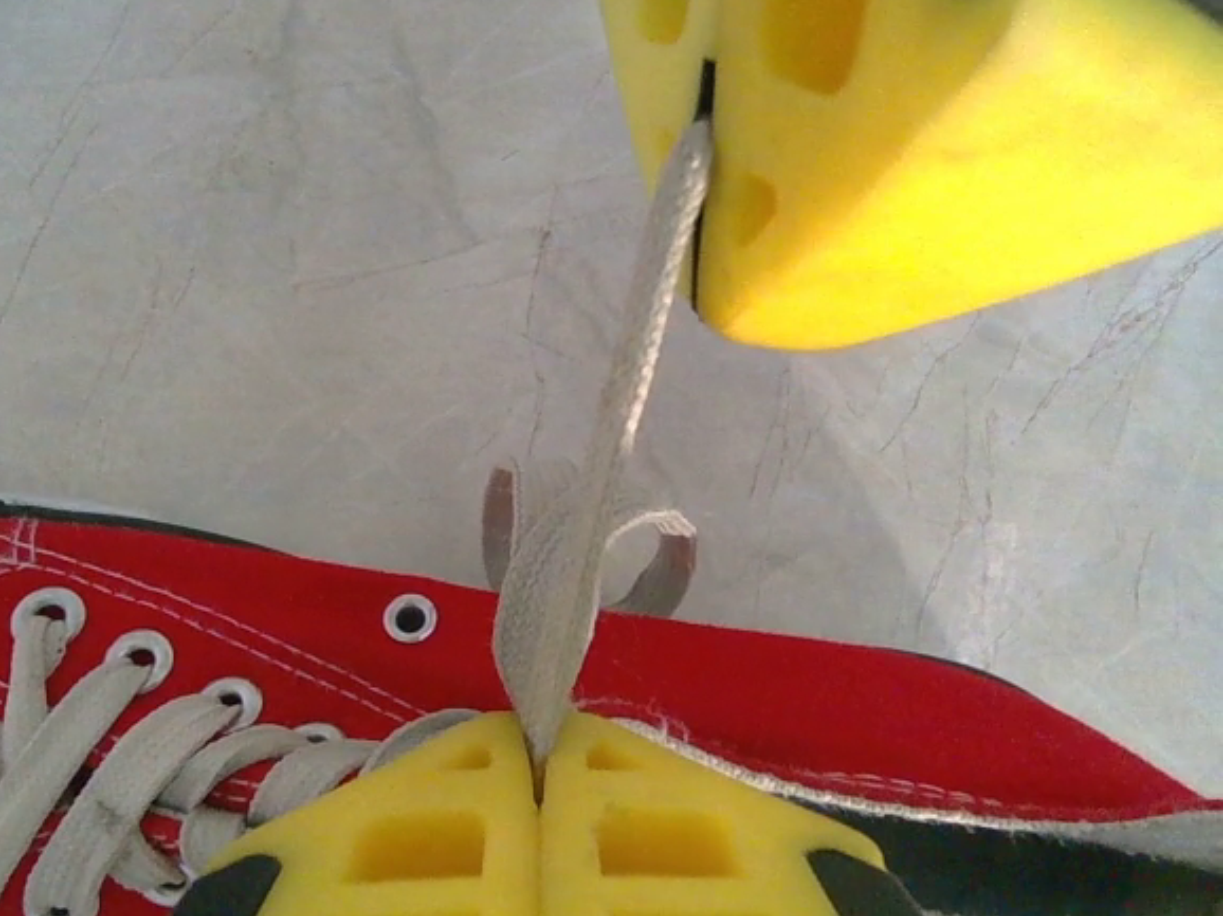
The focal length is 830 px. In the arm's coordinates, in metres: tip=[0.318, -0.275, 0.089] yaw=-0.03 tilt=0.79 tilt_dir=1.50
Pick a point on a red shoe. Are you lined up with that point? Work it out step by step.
Red shoe: pixel (1018, 821)
Spot straight below the gripper: (523, 757)
Offset right in the image ≈ 0.060 m
Offset up in the image ≈ -0.007 m
Image right, in the arm's axes = (cos(yaw), sin(yaw)) = (cos(-0.03), sin(-0.03)) = (1.000, -0.030)
Image up, in the arm's axes = (-sin(yaw), cos(yaw)) = (0.030, 1.000)
Move = offset right × image right + offset up × image up = 0.060 × (1.000, -0.030) + (-0.007) × (0.030, 1.000) = (0.060, -0.009) m
Goal = tip + move = (0.318, -0.275) + (0.060, -0.009) = (0.378, -0.284) m
Distance to move = √(0.060² + (-0.009)²) = 0.061 m
Lined up (within 0.02 m)? 0.061 ≥ 0.02, so no
